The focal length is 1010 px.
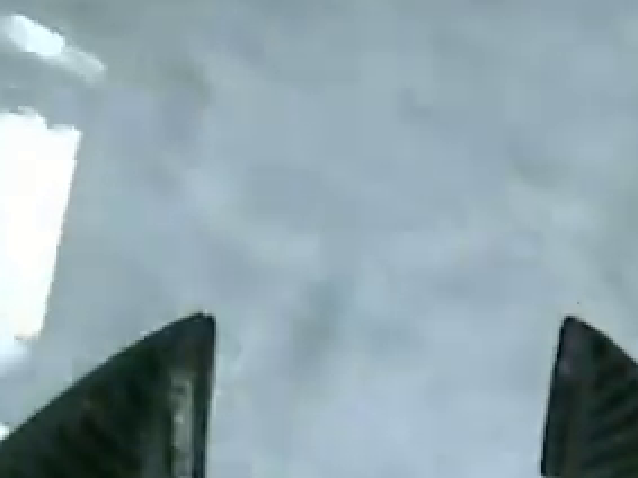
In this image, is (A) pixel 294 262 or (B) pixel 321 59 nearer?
(B) pixel 321 59

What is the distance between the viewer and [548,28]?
0.678ft

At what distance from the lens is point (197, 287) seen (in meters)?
0.234

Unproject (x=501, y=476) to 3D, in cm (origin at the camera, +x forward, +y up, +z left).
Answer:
(25.5, -5.8, -4.5)

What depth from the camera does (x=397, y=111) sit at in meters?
0.215

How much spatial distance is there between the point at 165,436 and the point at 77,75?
0.119 metres

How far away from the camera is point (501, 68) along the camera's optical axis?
0.691 feet

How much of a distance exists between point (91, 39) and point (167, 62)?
0.016 metres

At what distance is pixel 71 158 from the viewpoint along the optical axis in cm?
22.0

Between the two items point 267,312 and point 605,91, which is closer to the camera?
point 605,91

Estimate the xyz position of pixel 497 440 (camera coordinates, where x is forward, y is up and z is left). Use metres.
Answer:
(0.250, -0.048, -0.043)

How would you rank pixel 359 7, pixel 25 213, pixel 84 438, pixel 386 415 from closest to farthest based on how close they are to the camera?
pixel 84 438 < pixel 359 7 < pixel 25 213 < pixel 386 415

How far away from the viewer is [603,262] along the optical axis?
0.754 feet

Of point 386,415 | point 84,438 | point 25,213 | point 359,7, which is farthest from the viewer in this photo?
point 386,415

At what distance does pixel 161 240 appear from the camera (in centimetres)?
22.9

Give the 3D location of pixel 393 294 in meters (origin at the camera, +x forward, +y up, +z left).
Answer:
(0.234, -0.013, -0.017)

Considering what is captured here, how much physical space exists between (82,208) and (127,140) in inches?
0.76

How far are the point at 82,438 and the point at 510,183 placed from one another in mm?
139

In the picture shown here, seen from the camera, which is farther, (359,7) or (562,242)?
(562,242)

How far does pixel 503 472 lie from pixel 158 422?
161 millimetres

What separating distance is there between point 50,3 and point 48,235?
0.053 metres

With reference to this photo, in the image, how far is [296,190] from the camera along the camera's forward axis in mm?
223

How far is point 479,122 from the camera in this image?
0.216m
